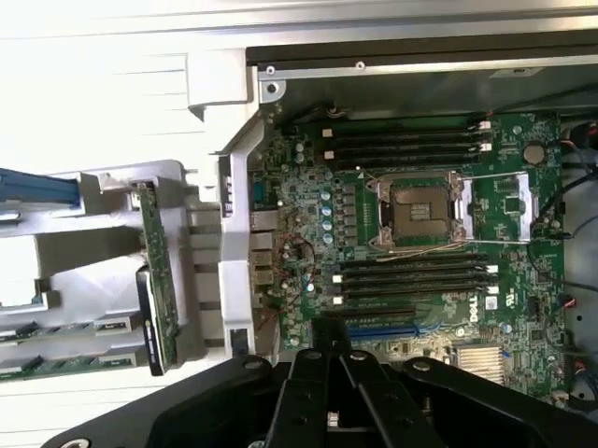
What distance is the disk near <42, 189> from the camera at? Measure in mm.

Around 286 millimetres.

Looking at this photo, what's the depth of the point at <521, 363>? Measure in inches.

Around 14.6 inches.

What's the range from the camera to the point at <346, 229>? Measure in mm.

Around 360 millimetres.

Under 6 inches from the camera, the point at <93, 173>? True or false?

False.

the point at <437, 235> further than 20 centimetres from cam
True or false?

True.

